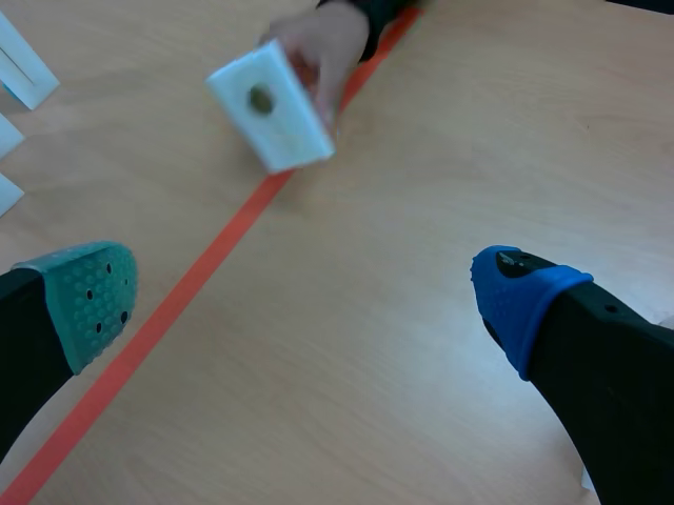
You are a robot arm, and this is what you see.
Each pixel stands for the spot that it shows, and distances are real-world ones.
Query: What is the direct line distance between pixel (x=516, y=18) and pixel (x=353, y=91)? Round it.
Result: approximately 0.21 m
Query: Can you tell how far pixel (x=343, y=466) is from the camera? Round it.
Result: approximately 0.27 m
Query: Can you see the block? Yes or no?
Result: yes
